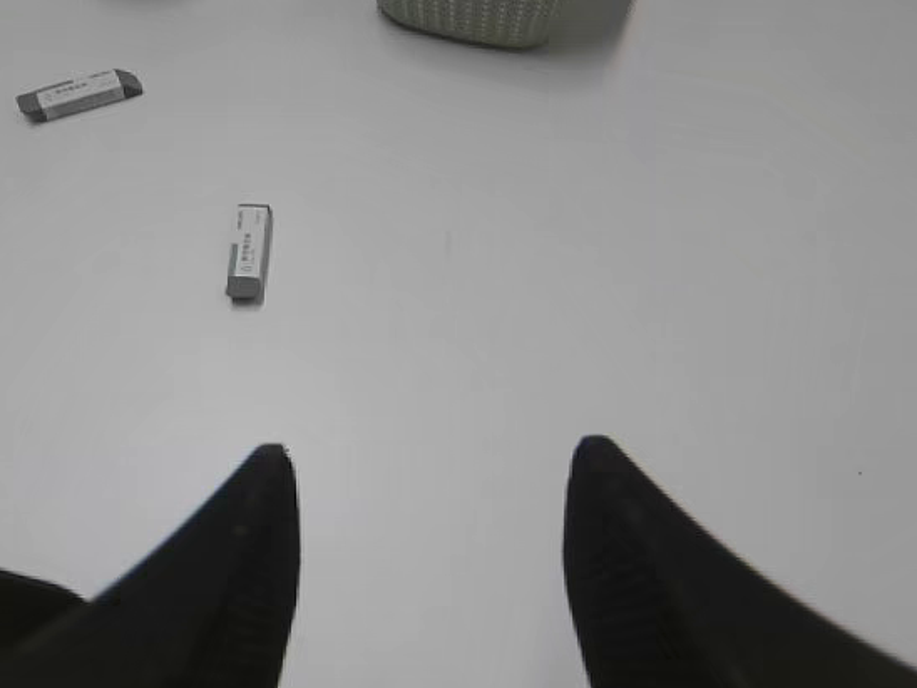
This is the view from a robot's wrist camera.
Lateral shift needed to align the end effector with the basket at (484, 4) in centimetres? 3.5 to the right
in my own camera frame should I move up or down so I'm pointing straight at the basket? up
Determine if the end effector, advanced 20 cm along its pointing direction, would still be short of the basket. yes
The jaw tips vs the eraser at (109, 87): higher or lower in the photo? lower
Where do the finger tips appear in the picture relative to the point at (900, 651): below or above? above
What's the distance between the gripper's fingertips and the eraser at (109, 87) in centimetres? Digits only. 41.4
